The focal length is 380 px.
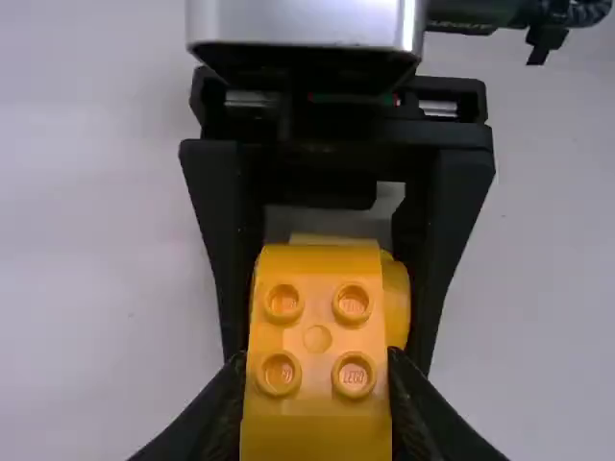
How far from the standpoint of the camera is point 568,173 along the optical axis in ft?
0.710

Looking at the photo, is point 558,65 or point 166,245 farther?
point 558,65

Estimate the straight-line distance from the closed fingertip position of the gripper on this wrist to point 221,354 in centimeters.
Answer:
6.6

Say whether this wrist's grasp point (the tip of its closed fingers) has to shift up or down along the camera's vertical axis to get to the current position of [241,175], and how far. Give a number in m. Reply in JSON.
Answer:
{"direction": "up", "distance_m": 0.053}

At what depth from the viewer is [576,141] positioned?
0.233 m

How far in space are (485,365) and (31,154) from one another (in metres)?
0.250

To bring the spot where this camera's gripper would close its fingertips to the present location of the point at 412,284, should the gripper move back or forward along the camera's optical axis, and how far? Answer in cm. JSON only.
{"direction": "forward", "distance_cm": 3.6}

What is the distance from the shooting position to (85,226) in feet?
0.585

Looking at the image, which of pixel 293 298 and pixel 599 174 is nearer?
pixel 293 298

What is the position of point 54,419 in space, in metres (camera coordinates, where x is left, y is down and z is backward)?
(0.092, 0.065, -0.131)

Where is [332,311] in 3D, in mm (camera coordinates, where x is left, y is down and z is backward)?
(-4, 18, -89)

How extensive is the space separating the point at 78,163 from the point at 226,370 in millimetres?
177

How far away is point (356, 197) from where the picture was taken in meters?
0.172

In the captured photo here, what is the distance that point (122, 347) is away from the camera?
14.7 centimetres

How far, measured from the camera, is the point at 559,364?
15.2 centimetres

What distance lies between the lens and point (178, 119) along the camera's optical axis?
0.225m

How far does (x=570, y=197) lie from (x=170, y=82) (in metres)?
0.253

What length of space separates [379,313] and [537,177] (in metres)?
0.174

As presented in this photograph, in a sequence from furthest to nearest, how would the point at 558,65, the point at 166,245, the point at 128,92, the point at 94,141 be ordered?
the point at 558,65 > the point at 128,92 > the point at 94,141 > the point at 166,245

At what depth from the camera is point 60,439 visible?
0.419 ft

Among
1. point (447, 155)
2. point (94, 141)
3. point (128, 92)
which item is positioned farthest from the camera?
point (128, 92)

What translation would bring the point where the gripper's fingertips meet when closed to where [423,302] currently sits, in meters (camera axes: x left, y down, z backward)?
(-0.034, -0.012, -0.027)

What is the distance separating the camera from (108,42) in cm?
26.9

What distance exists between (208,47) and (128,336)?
121mm

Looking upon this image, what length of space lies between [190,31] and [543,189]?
0.666ft

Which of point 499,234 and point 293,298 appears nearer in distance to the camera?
point 293,298

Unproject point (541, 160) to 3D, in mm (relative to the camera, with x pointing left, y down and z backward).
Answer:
(-134, -44, -221)
